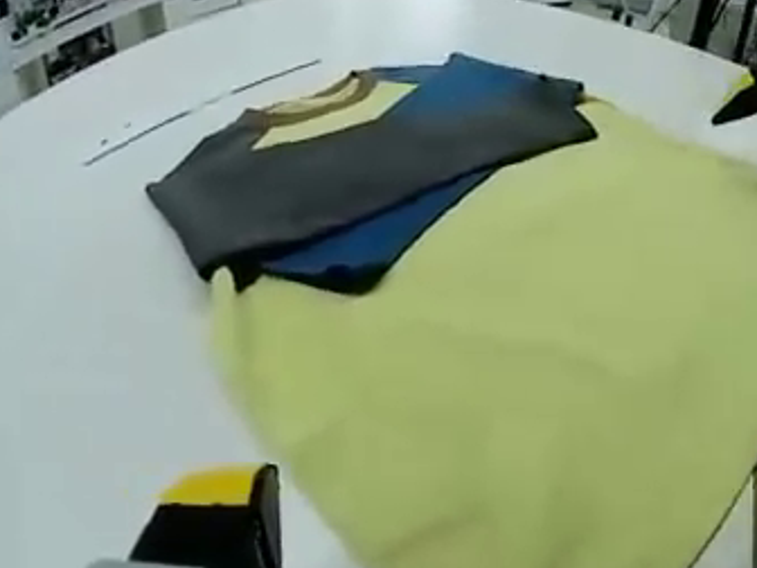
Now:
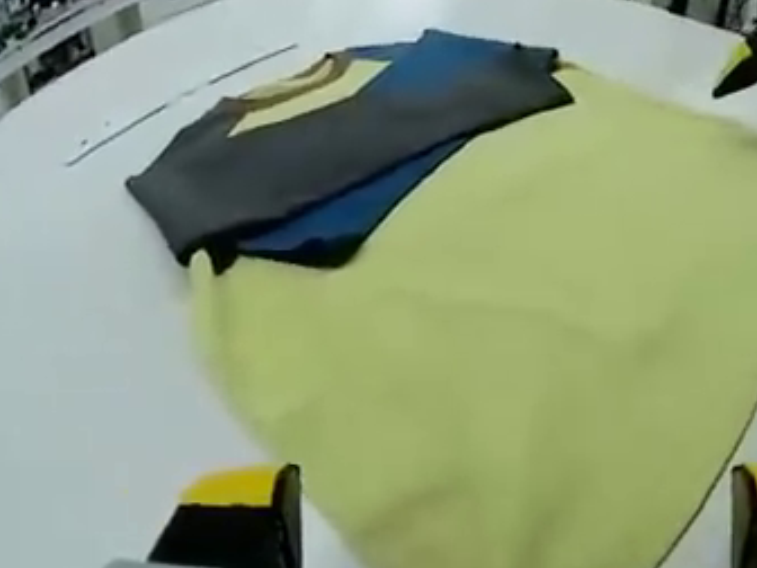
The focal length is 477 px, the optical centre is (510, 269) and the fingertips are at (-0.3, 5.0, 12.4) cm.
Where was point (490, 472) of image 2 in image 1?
[507, 501]
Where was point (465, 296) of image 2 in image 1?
[488, 329]
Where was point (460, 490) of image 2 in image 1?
[478, 517]
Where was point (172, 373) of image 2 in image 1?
[190, 387]
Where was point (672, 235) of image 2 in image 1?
[689, 276]
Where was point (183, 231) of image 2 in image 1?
[204, 244]
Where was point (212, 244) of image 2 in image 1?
[235, 262]
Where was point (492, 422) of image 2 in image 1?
[511, 453]
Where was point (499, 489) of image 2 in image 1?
[516, 516]
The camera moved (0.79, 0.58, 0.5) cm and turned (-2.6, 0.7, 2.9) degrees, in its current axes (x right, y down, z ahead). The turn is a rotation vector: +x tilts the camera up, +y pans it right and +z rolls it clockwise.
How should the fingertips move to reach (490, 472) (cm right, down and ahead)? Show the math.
In image 1: (507, 501)
Lens distortion: too large to triangulate
Depth by eye: about 14.7 cm
Right of the camera: about -0.7 cm
Down from the camera: about 6.7 cm
Offset = (right, down, depth) - fingertips = (-0.7, 6.7, 14.7) - (-0.3, 5.0, 12.4) = (-0.4, 1.7, 2.3) cm
Between the fingers? no
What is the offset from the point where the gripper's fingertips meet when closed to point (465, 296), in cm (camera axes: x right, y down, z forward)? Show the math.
In image 1: (488, 329)
Lens distortion: small
Without the rotation = (488, 329) rotated by (2.6, -0.7, -2.9) degrees = (485, 308)
Shift in x = 485 - 465 = 20 px
Pixels from centre = 485 - 510 = -25 px
Depth = (focal length * move right - pixels from centre * move ahead) / shift = (477 * 0.79 - (-25) * 0.5) / 20 = (376.83 - (-12.5)) / 20 = 389.33 / 20 = 19.5 cm
Right of the camera = (x - centre x) * depth / focal length = (465 - 510) * 19.5 / 477 = -1.8 cm
Down from the camera = (y - centre y) * depth / focal length = (296 - 269) * 19.5 / 477 = 1.1 cm
Offset = (right, down, depth) - fingertips = (-1.8, 1.1, 19.5) - (-0.3, 5.0, 12.4) = (-1.5, -3.9, 7.1) cm
Between the fingers? no
